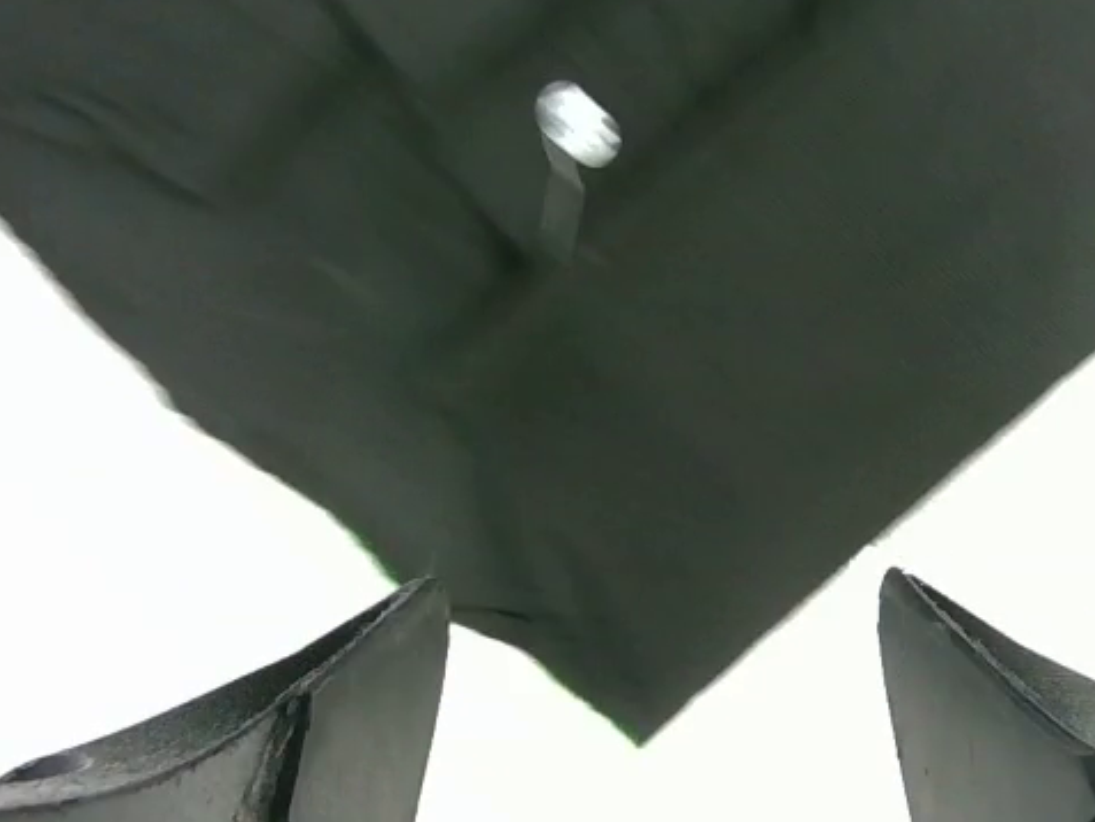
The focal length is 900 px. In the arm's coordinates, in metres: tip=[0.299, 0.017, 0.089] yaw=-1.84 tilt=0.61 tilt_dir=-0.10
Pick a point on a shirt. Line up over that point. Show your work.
Shirt: pixel (680, 276)
Where the gripper would land: (696, 485)
Offset right in the picture ~ -0.003 m
Offset up in the picture ~ 0.048 m
Picture right, in the arm's axes = (cos(yaw), sin(yaw)) = (cos(-1.84), sin(-1.84)) = (-0.266, -0.964)
Picture up, in the arm's axes = (-sin(yaw), cos(yaw)) = (0.964, -0.266)
Move = offset right * picture right + offset up * picture up = -0.003 * (-0.266, -0.964) + 0.048 * (0.964, -0.266) = (0.047, -0.010) m
Goal = tip + move = (0.299, 0.017) + (0.047, -0.010) = (0.346, 0.007) m
Length of the move = sqrt(0.047**2 + (-0.010)**2) = 0.048 m
Lined up before the move (within 0.02 m)? 0.048 >= 0.02, so no
